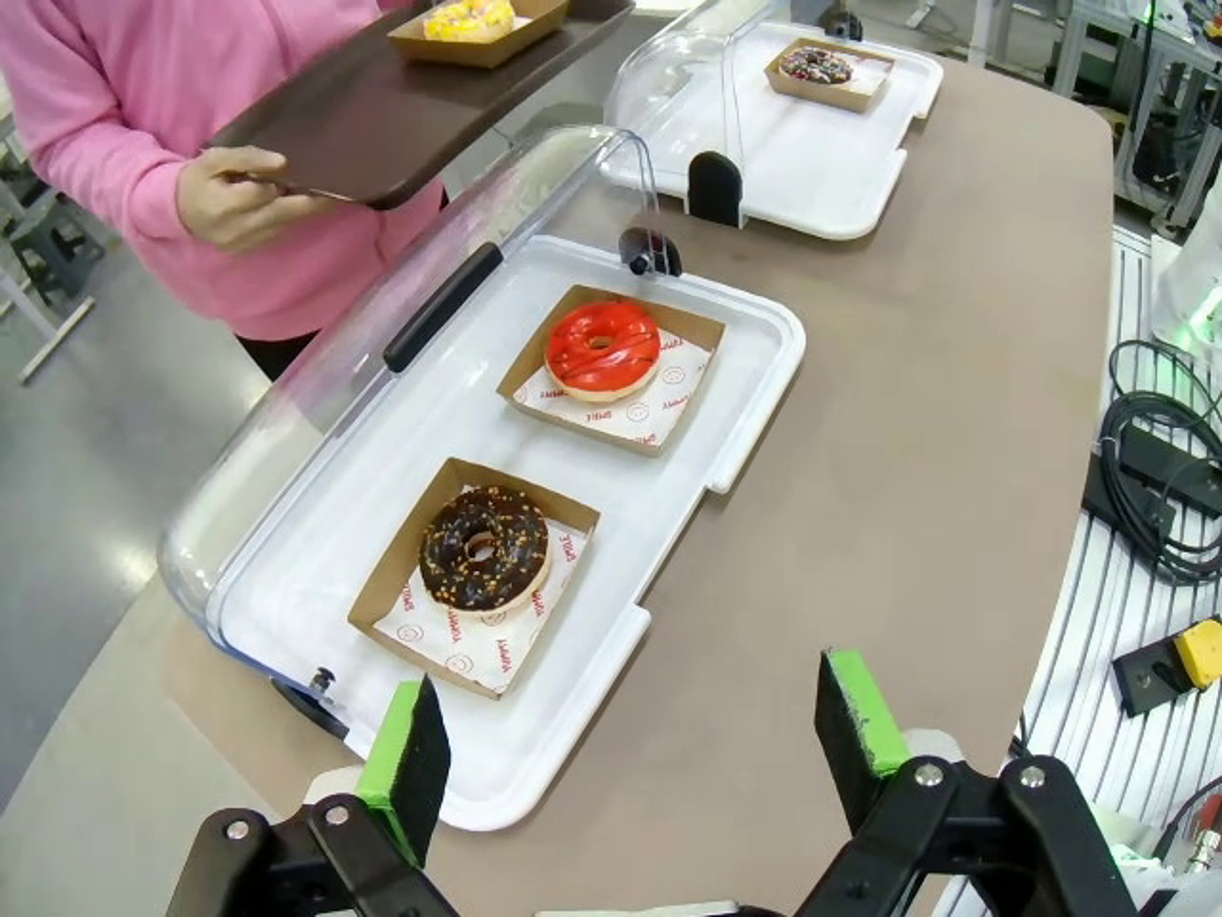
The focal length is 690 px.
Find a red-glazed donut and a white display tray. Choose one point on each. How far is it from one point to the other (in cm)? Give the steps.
Red-glazed donut: pixel (604, 344), depth ≈ 54.1 cm
White display tray: pixel (281, 600), depth ≈ 49.2 cm
Difference in the image plane ≈ 32.3 cm
Depth difference = 54.1 - 49.2 = 4.9 cm
Straight-line distance = sqrt(difference in the image plane^2 + depth difference^2) = sqrt(32.3^2 + 4.9^2) = 32.7 cm
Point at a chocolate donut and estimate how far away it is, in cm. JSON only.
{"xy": [485, 543], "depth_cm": 46.1}
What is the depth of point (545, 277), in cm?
62.2
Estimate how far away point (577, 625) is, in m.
0.447
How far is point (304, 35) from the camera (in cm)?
51.5
